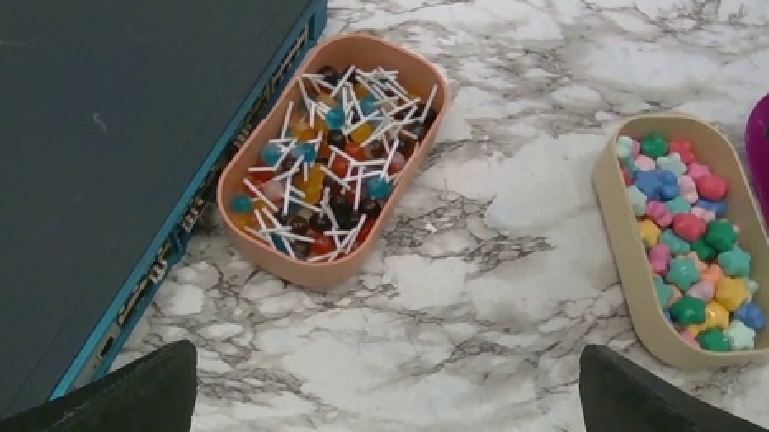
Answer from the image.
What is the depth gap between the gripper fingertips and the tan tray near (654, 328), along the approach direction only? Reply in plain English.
The approach-axis offset between the TCP and the tan tray near (654, 328) is 169 millimeters.
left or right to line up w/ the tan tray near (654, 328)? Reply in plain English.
Horizontally, the tan tray near (654, 328) is offset from the gripper to the right.
